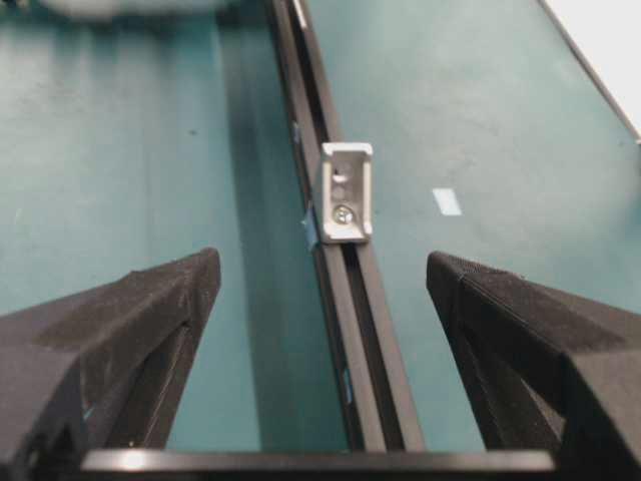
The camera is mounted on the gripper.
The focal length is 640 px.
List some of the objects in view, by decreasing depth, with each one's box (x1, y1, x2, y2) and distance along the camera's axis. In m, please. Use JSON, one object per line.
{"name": "white board", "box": [542, 0, 641, 143], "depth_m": 0.449}
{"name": "silver metal bracket", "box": [313, 142, 373, 244], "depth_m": 0.254}

